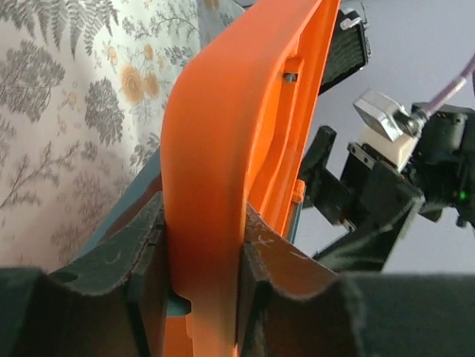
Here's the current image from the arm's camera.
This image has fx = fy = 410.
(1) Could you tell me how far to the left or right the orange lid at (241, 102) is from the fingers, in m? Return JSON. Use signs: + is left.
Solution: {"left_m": -0.01}
